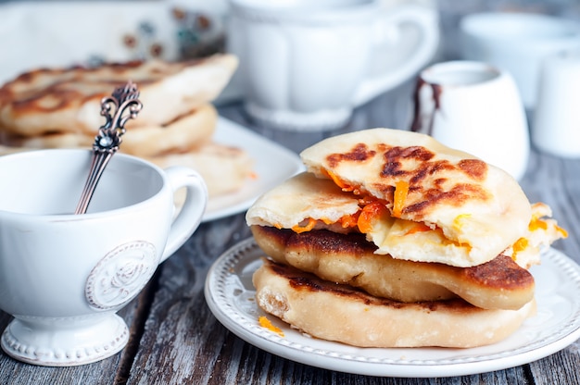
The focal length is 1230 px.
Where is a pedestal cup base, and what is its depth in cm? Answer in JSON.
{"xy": [299, 118], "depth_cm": 81.6}
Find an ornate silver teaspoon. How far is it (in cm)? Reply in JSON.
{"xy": [109, 136], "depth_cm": 53.2}
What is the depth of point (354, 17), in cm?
77.1
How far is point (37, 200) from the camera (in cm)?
53.2
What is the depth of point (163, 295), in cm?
57.0
